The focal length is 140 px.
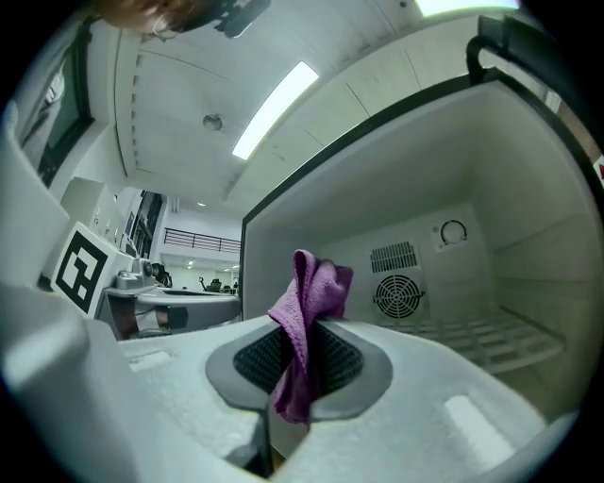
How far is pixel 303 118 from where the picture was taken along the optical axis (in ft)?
4.40

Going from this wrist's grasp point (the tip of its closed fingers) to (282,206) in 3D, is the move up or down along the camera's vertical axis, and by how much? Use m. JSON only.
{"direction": "up", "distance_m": 0.103}

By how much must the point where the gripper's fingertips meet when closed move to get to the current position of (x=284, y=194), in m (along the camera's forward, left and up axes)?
(0.070, 0.017, 0.114)

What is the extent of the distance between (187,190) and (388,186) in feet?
10.75

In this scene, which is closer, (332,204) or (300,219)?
(332,204)

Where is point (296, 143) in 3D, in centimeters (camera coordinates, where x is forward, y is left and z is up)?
(168.1, 9.1, 131.3)

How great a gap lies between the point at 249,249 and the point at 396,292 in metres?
0.28

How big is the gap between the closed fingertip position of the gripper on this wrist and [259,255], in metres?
0.17

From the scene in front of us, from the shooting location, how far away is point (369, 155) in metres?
0.11

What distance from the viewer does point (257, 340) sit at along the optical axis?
6.1 cm

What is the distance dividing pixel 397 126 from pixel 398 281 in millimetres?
246

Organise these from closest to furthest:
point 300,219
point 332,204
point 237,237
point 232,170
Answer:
point 332,204, point 300,219, point 232,170, point 237,237

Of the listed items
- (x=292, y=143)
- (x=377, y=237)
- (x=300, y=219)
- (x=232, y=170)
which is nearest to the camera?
(x=300, y=219)

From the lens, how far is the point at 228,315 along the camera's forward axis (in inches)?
5.05

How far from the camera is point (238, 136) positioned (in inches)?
57.85

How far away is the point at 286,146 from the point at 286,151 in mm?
81

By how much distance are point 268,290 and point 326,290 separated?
17.9 centimetres

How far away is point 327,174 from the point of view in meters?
0.14

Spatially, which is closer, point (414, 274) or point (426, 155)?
point (426, 155)

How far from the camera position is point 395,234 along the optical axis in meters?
0.25

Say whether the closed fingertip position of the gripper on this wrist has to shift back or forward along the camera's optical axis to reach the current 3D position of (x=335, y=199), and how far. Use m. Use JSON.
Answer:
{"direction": "forward", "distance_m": 0.075}

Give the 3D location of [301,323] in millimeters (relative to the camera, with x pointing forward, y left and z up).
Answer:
(85, 1, -52)

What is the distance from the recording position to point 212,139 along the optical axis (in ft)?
4.67

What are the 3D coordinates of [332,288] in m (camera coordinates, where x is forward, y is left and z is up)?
(0.098, -0.021, -0.033)

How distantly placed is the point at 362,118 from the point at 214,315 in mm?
2132

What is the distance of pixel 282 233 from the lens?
0.28 metres

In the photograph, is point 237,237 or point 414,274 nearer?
point 414,274
